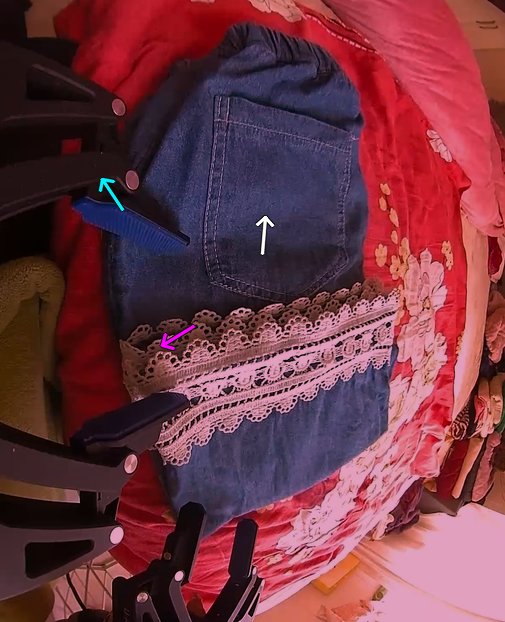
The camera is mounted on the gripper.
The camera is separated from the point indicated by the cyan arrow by 0.058 metres.
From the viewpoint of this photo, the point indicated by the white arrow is 0.140 metres away.
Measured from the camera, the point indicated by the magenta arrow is 0.120 metres away.
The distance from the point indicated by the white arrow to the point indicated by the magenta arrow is 0.086 metres.
